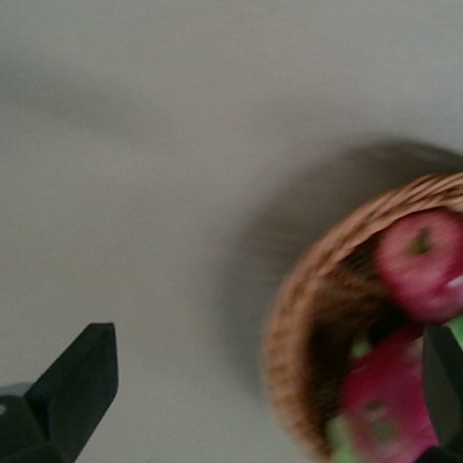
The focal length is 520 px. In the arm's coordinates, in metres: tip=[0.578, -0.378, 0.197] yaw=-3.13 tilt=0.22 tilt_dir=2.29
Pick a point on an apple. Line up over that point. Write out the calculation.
Apple: pixel (430, 259)
Going straight down, the gripper lands at: (243, 176)
Offset right in the picture ~ 0.109 m
Offset up in the picture ~ -0.040 m
Picture right, in the arm's axes = (cos(yaw), sin(yaw)) = (cos(-3.13), sin(-3.13)) = (-1.000, -0.012)
Picture up, in the arm's axes = (-sin(yaw), cos(yaw)) = (0.012, -1.000)
Move = offset right * picture right + offset up * picture up = 0.109 * (-1.000, -0.012) + (-0.040) * (0.012, -1.000) = (-0.109, 0.039) m
Goal = tip + move = (0.578, -0.378) + (-0.109, 0.039) = (0.469, -0.339) m
Length of the move = sqrt((-0.109)**2 + 0.039**2) = 0.116 m
Lined up to begin with (within 0.02 m)? 0.116 >= 0.02, so no
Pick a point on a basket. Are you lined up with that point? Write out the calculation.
Basket: pixel (332, 294)
Going straight down, the gripper lands at: (243, 176)
Offset right in the picture ~ 0.056 m
Offset up in the picture ~ -0.083 m
Picture right, in the arm's axes = (cos(yaw), sin(yaw)) = (cos(-3.13), sin(-3.13)) = (-1.000, -0.012)
Picture up, in the arm's axes = (-sin(yaw), cos(yaw)) = (0.012, -1.000)
Move = offset right * picture right + offset up * picture up = 0.056 * (-1.000, -0.012) + (-0.083) * (0.012, -1.000) = (-0.057, 0.082) m
Goal = tip + move = (0.578, -0.378) + (-0.057, 0.082) = (0.521, -0.296) m
Length of the move = sqrt((-0.057)**2 + 0.082**2) = 0.100 m
Lined up (within 0.02 m)? 0.100 >= 0.02, so no
